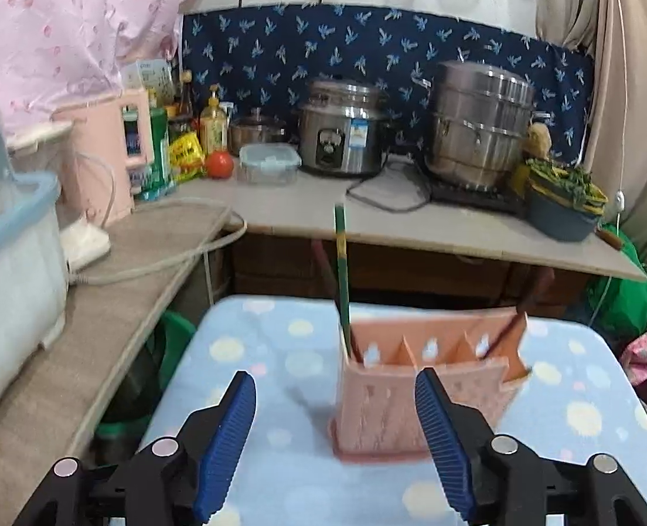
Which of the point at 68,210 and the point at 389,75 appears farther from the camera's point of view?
the point at 389,75

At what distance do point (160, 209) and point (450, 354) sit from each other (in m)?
0.61

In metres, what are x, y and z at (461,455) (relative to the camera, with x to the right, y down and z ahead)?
(0.032, 0.045, 0.071)

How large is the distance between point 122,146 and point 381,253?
598mm

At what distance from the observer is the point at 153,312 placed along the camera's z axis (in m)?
0.41

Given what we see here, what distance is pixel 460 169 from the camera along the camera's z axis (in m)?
0.85

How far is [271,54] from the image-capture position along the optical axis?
3.452 ft

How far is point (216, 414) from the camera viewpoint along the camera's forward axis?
0.294 feet

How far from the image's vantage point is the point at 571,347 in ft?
1.58

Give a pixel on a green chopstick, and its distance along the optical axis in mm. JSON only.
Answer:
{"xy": [343, 277], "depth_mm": 278}

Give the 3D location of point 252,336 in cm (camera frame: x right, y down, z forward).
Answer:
(-9.9, 10.2, 48.8)

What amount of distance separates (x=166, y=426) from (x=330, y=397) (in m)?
0.20

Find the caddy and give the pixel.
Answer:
[421, 382]

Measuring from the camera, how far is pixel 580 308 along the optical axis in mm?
934

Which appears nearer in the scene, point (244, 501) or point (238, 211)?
point (244, 501)

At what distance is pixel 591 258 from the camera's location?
0.72 metres

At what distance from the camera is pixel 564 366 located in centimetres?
44.4

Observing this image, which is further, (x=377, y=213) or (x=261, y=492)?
(x=377, y=213)

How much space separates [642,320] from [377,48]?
121.8cm
